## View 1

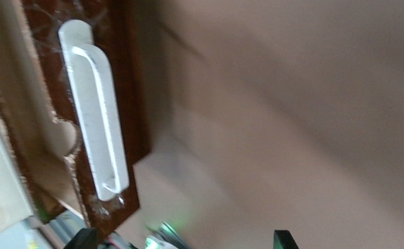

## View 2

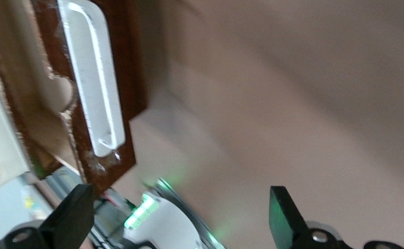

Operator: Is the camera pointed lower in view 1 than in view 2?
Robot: no
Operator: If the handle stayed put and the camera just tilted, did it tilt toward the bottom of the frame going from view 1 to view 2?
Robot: yes
